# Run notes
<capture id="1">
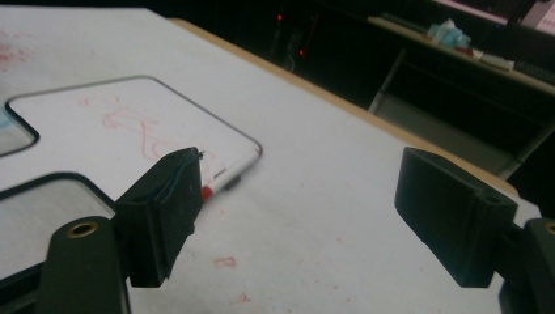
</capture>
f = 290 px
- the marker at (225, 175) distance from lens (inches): 10.3
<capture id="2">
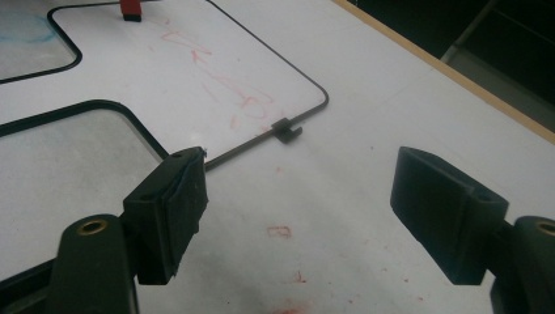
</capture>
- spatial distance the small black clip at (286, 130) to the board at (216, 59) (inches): 3.8
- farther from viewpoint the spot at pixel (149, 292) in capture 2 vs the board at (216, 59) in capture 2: board at (216, 59) in capture 2
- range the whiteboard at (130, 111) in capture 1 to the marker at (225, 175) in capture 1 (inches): 5.3
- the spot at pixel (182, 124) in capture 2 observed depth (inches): 7.8
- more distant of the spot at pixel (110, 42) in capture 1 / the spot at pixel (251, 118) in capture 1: spot at pixel (110, 42) in capture 1
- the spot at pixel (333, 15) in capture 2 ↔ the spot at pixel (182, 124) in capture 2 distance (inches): 12.4
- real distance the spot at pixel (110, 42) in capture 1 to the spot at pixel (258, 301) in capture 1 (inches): 17.3
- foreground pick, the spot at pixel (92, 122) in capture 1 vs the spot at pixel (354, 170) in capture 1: spot at pixel (92, 122) in capture 1
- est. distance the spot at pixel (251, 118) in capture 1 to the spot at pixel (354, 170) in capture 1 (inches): 5.7
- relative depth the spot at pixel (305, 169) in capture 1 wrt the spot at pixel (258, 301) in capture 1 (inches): 5.2
